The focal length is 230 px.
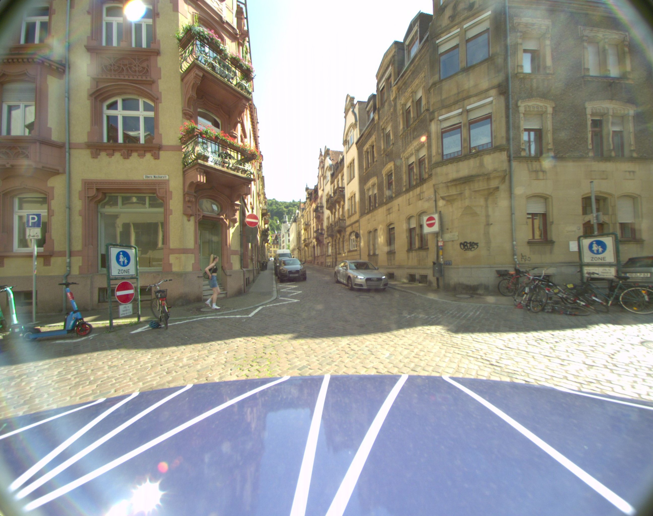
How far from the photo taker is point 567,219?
9.34 m

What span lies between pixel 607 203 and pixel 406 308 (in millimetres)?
10057

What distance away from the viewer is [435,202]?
1060cm

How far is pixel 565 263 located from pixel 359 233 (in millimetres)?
13294

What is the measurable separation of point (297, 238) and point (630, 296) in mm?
68854

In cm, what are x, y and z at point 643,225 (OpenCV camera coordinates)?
(1320, -146, 958)

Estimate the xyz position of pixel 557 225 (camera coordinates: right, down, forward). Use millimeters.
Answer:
(9299, -1430, 9298)

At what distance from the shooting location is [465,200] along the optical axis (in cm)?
913

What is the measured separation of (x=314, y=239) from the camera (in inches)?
1685

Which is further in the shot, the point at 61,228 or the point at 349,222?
the point at 349,222

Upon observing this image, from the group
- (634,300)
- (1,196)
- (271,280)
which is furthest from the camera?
(271,280)

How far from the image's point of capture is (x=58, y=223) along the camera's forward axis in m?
7.77

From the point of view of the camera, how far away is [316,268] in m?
32.8

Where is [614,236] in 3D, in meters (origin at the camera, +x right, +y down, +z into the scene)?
(11.90, -0.99, 9.52)

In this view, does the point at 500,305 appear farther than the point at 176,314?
Yes

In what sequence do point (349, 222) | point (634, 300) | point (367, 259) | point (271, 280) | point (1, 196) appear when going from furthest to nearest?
1. point (349, 222)
2. point (367, 259)
3. point (271, 280)
4. point (1, 196)
5. point (634, 300)

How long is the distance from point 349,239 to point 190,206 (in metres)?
16.6

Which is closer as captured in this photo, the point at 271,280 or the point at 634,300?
the point at 634,300

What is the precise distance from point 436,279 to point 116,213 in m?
12.7

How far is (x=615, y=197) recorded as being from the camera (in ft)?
31.1

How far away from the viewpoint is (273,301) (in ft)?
31.4

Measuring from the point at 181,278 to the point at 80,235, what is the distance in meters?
3.64

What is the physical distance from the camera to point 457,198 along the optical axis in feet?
30.8
